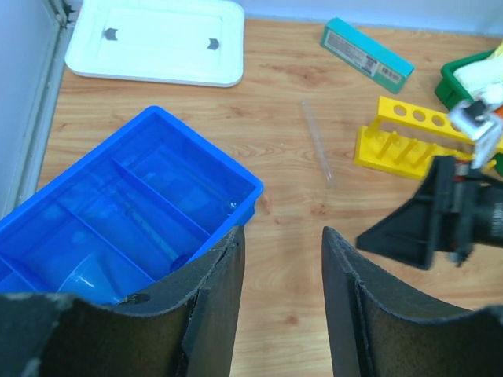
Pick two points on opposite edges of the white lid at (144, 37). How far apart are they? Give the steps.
Physical size ~ 29.5 cm
Edge pixels: (73, 33), (242, 44)
Size in pixels = sqrt((242 - 73)**2 + (44 - 33)**2) = 169 px
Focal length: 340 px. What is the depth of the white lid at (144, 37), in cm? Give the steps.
Distance = focal length * physical size / size in pixels = 340 * 29.5 / 169 = 59.3 cm
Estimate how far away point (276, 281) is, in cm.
47.4
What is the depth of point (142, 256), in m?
0.453
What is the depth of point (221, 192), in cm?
51.4
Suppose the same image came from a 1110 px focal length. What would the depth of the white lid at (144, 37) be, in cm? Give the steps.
Distance = focal length * physical size / size in pixels = 1110 * 29.5 / 169 = 193.8 cm
